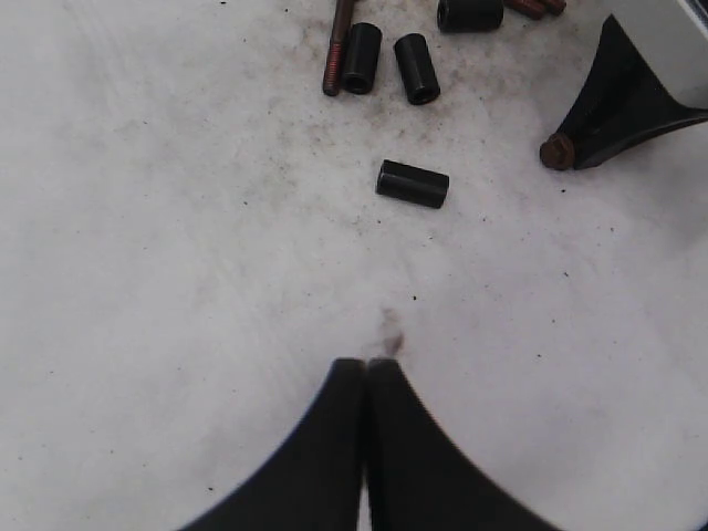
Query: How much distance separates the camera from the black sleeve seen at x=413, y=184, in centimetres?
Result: 26.6
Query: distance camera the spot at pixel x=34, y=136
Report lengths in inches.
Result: 10.5
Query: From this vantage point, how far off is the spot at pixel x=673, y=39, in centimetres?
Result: 16.8
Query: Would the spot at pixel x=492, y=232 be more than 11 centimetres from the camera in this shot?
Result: Yep.
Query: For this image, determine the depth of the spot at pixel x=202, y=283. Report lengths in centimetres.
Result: 25.2
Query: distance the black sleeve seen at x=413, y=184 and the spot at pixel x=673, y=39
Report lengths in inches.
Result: 4.9
